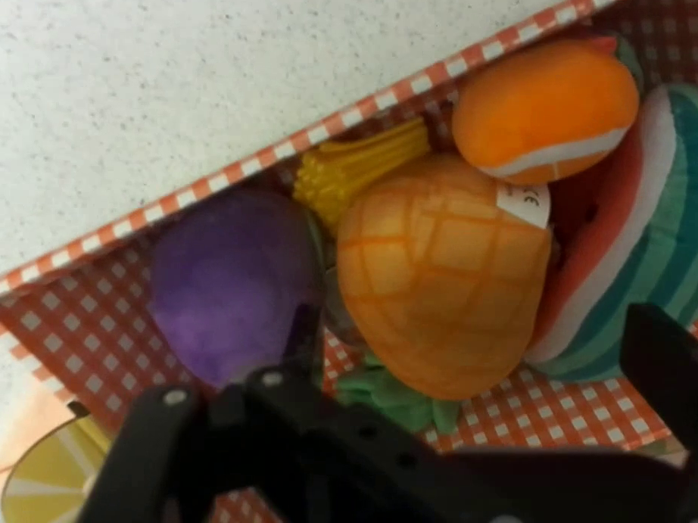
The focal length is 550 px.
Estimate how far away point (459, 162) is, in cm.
20.2
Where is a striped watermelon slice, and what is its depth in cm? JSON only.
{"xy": [683, 236], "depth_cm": 18.3}
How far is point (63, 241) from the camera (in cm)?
27.0
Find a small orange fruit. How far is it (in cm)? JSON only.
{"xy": [543, 107], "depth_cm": 16.9}
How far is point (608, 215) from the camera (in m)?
0.199
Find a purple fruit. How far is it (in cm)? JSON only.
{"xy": [229, 288], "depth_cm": 20.5}
